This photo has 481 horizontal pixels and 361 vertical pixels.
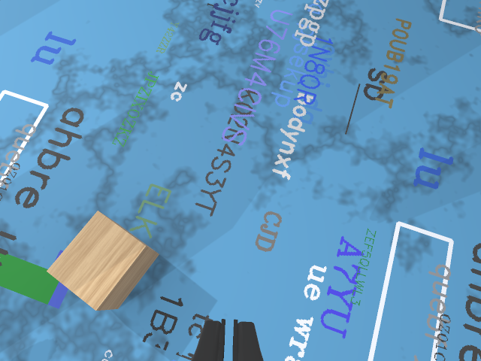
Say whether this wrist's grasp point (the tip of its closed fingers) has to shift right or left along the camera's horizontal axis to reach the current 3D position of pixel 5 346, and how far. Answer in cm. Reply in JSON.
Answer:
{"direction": "left", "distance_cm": 11.4}

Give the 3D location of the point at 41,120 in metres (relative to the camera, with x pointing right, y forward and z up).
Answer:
(-0.123, 0.218, 0.037)

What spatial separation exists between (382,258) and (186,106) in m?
0.147

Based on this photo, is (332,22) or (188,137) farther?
(332,22)

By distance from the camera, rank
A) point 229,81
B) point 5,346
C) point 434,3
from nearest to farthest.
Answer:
point 5,346
point 229,81
point 434,3

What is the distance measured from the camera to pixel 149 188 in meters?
0.205

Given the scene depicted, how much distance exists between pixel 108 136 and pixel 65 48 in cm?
7.4

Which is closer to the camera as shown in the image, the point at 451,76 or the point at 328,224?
the point at 328,224

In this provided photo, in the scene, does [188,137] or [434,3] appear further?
[434,3]

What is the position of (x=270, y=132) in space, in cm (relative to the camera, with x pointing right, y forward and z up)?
(1.8, 21.8, 3.0)

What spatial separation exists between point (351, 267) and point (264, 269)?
0.158ft

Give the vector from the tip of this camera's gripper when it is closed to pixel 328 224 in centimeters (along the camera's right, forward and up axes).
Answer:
(5.5, 6.1, 3.5)

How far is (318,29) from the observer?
0.802 ft

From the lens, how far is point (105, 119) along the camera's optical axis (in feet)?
0.718

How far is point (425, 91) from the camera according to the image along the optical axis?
23.0cm

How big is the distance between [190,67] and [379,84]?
4.89 inches

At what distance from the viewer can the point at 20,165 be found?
0.208m

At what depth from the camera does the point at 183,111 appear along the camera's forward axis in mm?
222

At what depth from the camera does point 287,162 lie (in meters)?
0.212

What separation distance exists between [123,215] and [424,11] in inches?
9.72

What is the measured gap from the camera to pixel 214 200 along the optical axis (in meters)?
0.204

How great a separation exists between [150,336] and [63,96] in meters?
0.155

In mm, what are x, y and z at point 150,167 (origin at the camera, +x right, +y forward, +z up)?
(-53, 209, 7)

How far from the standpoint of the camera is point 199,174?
0.684 ft

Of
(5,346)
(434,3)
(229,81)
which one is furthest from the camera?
(434,3)

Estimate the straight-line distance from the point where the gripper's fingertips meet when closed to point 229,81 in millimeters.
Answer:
154
